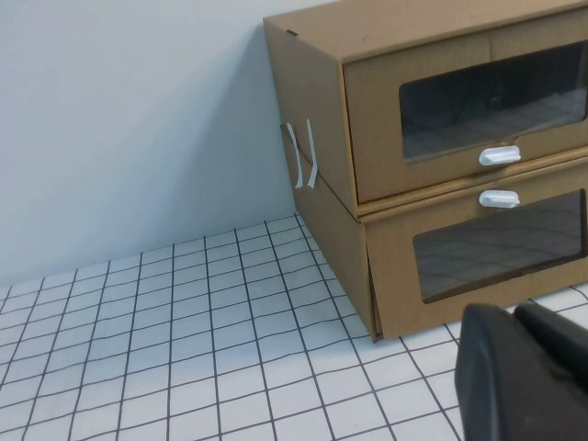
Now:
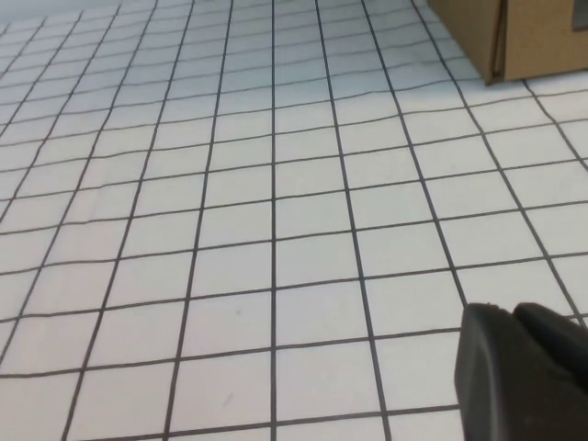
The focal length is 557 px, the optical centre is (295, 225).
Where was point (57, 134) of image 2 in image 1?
[36, 419]
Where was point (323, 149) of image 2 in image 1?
[258, 415]
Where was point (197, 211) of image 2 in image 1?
out of view
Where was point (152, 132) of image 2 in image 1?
[118, 410]
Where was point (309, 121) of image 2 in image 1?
[245, 387]
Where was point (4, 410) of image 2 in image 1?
out of view
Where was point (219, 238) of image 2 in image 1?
out of view
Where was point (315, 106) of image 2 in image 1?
[248, 370]
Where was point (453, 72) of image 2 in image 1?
[349, 329]
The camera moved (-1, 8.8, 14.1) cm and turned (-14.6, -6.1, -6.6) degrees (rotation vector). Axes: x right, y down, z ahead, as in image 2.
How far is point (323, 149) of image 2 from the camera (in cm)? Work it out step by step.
Same point in image 1: (258, 415)
Lens distortion: small
With the camera's turn undone = (258, 415) rotated by (14.6, 6.1, 6.6) degrees = (305, 264)
Disparity in y = 264 - 149 = 115 px
Pixels from centre = 264 - 225 = 39 px
Depth = (focal length · move down - pixels from centre · move ahead) / disparity = (557 · 8.8 - 39 · 14.1) / 115 = (4901.6 - 549.9) / 115 = 4351.7 / 115 = 37.8 cm
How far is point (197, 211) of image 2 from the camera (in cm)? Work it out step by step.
Same point in image 1: out of view, so can't triangulate
Estimated depth ≈ 35.3 cm
